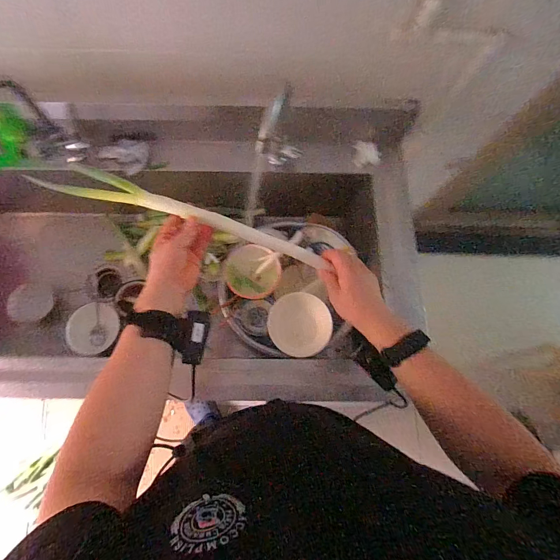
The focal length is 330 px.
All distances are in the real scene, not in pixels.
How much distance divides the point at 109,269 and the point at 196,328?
22.26 inches

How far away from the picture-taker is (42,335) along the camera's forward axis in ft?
2.588

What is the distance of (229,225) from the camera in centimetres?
49.2

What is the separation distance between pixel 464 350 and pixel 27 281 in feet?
3.313

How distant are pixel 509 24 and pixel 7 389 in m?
1.145

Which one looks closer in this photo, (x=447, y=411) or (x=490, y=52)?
(x=447, y=411)

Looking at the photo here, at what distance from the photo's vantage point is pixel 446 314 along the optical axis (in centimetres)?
64.8

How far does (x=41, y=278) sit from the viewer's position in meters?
0.803

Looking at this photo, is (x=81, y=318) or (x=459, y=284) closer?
(x=459, y=284)

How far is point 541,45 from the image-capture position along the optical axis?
598 millimetres

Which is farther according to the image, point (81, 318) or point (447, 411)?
point (81, 318)

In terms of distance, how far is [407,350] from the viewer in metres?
0.456

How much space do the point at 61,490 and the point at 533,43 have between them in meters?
0.950

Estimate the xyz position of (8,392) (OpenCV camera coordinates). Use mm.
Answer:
(-486, 201, 553)

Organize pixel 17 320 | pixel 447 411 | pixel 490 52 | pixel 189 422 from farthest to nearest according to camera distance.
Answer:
1. pixel 189 422
2. pixel 17 320
3. pixel 490 52
4. pixel 447 411

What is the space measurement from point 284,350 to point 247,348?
0.091 meters

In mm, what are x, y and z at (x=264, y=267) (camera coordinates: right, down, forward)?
(-39, -30, 773)

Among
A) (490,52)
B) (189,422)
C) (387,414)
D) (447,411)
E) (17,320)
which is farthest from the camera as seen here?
(189,422)

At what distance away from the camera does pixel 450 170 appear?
2.996 feet

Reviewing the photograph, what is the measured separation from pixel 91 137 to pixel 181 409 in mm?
1033

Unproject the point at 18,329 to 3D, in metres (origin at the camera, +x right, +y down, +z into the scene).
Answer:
(-0.658, 0.124, 0.774)

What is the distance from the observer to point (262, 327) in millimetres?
776

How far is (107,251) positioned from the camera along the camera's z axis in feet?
2.750
